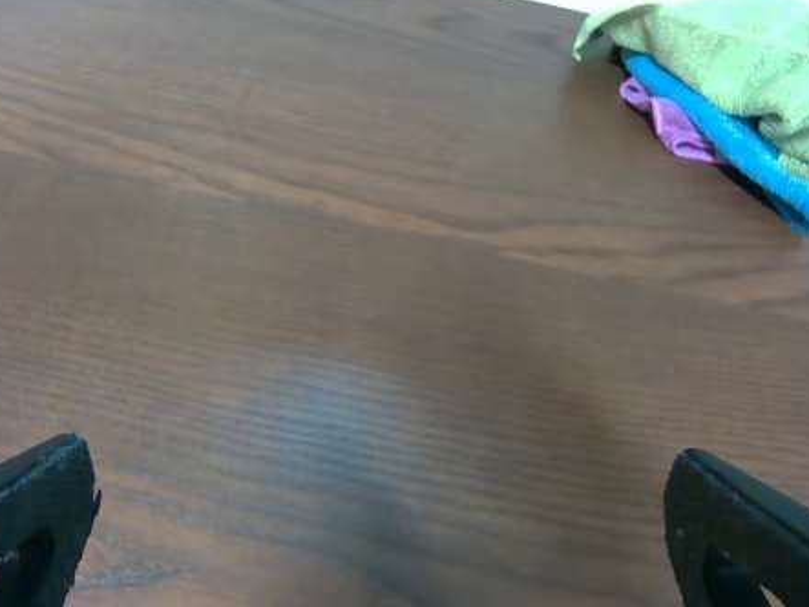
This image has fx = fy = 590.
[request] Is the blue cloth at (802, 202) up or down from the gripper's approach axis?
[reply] down
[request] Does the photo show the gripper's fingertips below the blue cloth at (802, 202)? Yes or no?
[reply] yes
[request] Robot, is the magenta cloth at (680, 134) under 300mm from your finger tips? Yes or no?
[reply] no
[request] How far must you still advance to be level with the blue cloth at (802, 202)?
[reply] 27.7cm
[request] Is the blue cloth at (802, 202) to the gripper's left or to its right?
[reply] right
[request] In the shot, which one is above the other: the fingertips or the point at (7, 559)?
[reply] the fingertips
